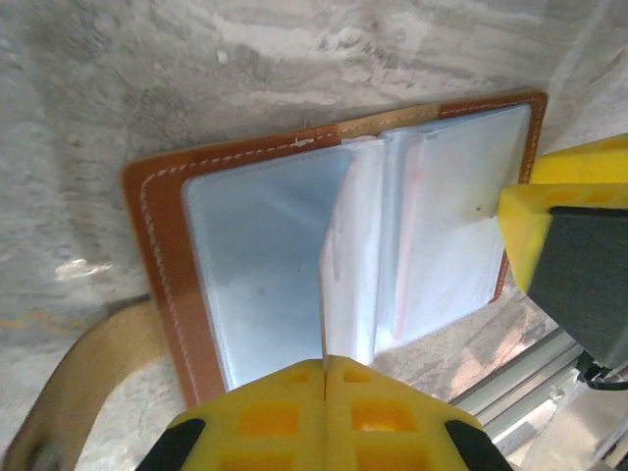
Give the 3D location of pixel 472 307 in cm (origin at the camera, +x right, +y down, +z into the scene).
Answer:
(7.7, 3.6, 19.2)

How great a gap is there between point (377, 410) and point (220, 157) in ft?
0.23

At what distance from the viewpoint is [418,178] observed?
0.14m

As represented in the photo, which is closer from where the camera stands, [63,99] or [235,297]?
[63,99]

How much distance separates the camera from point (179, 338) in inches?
4.56

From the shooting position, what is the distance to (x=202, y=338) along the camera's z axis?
0.12 m

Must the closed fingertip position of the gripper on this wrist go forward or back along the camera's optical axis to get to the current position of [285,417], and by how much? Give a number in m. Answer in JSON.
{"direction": "back", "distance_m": 0.022}

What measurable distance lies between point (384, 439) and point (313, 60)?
0.294 feet

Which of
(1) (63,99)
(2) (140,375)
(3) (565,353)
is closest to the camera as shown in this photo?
(1) (63,99)

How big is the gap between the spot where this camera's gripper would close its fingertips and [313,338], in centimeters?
5.0

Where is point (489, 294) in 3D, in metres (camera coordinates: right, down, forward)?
(0.086, 0.030, 0.195)

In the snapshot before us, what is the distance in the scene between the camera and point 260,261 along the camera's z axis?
0.12 meters

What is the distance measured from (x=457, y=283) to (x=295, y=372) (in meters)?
0.12

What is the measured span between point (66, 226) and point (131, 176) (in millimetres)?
19

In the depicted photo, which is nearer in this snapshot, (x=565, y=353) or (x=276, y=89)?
(x=276, y=89)

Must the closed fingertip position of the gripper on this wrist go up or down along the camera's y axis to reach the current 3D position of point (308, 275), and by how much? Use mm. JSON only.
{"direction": "up", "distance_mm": 22}

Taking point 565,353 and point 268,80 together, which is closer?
point 268,80

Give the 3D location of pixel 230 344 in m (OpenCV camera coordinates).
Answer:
(-0.029, 0.036, 0.126)

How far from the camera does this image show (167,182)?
9.4 cm

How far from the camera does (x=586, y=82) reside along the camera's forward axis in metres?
0.17

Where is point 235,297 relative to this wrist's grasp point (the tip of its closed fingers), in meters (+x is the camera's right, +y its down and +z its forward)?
(-0.027, -0.016, 0.026)

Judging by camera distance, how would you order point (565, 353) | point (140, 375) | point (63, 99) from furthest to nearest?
point (565, 353)
point (140, 375)
point (63, 99)

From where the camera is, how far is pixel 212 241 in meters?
0.11

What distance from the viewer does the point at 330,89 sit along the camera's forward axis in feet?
0.35

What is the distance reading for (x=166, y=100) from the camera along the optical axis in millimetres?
88

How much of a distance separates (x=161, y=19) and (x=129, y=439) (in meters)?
0.13
